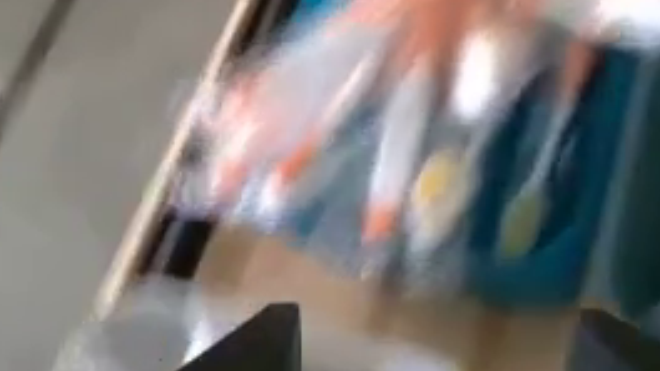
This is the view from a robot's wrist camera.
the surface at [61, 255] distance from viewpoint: 1.593 metres.
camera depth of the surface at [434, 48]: 0.262 metres.
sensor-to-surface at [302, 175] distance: 0.253 metres.
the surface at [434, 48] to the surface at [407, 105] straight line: 0.023 metres.
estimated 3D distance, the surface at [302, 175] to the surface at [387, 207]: 0.029 metres.
